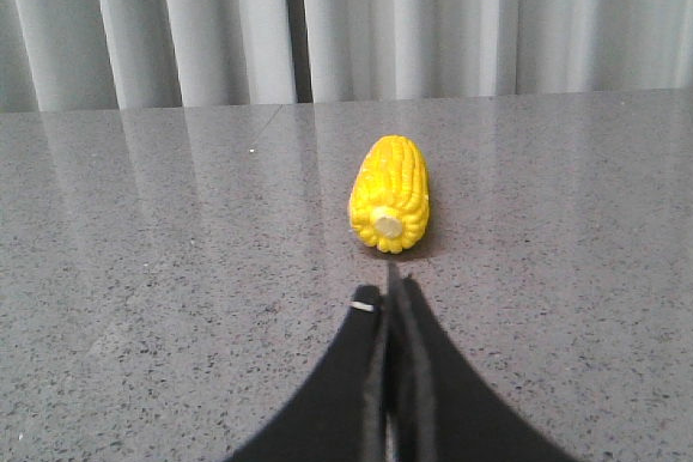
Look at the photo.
### Measured only along the gripper's pointing direction, how far away from the fingertips is the corn? A rough figure will do.
Around 23 cm to go.

### Would the tool's pointing direction hit within 3.9 cm of the corn?
No

